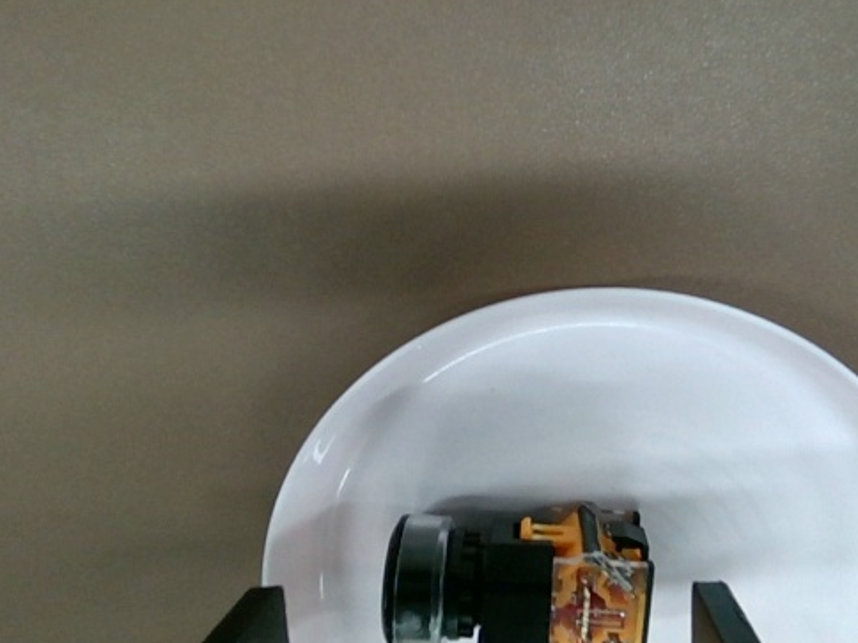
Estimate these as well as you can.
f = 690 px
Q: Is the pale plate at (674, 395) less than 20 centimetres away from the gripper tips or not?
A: yes
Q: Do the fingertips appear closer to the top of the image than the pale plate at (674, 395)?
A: no
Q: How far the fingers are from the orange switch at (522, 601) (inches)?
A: 0.4 inches
